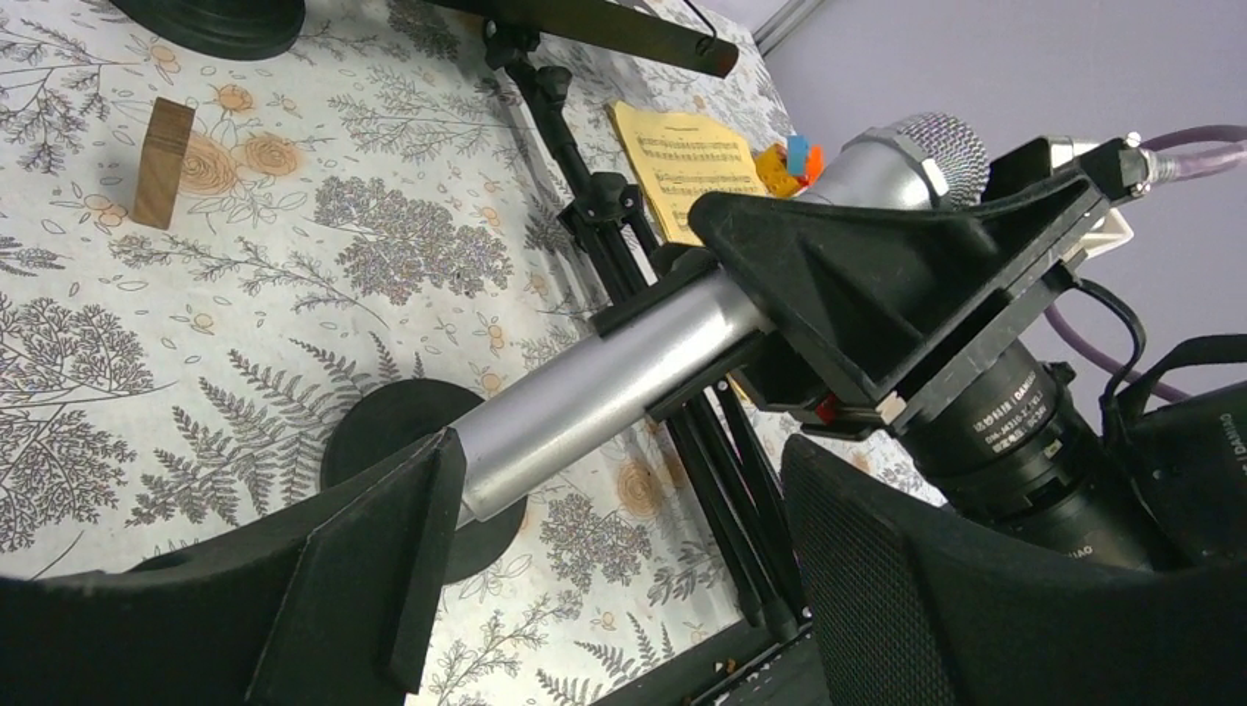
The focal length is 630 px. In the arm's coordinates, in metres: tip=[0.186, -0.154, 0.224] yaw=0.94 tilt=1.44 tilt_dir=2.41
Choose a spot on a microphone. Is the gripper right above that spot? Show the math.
Microphone: at (910, 165)
Where the gripper would land: (486, 505)
Offset right in the picture: about 0.070 m
Offset up in the picture: about 0.091 m
Picture right, in the arm's axes = (cos(yaw), sin(yaw)) = (cos(0.94), sin(0.94)) = (0.590, 0.808)
Picture up, in the arm's axes = (-sin(yaw), cos(yaw)) = (-0.808, 0.590)
Move = offset right * picture right + offset up * picture up = 0.070 * (0.590, 0.808) + 0.091 * (-0.808, 0.590) = (-0.032, 0.110) m
New position = tip + move = (0.186, -0.154) + (-0.032, 0.110) = (0.154, -0.044) m
Length of the move = sqrt((-0.032)^2 + 0.110^2) = 0.115 m
Lined up (within 0.02 m)? 0.115 >= 0.02, so no
